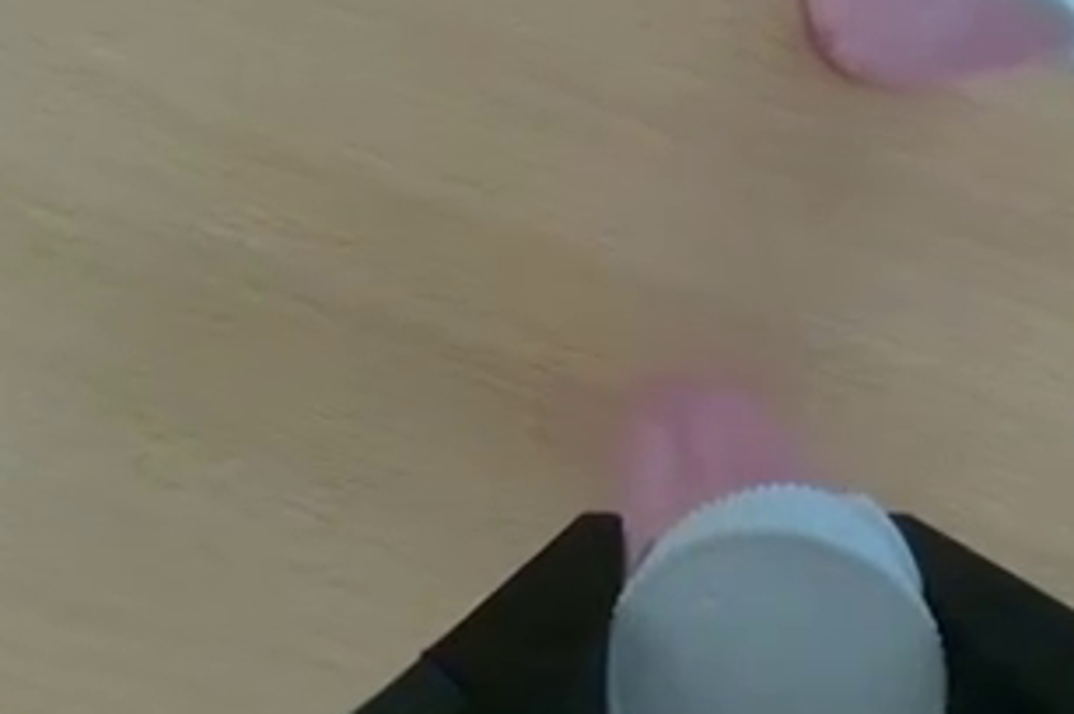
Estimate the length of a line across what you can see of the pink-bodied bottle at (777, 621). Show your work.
True span ≈ 2.3 cm
Edges: (613, 621), (932, 621)
Span in the image = 932 − 613 = 319 px
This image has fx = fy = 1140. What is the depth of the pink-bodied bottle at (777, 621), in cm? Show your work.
Distance = focal length × true span / span in the image = 1140 × 2.3 / 319 = 8.2 cm
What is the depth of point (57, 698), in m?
0.146
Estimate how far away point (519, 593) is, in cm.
8.7
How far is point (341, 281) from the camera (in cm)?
14.4
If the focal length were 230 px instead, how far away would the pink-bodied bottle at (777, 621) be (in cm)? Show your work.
Distance = focal length × true span / span in the image = 230 × 2.3 / 319 = 1.7 cm
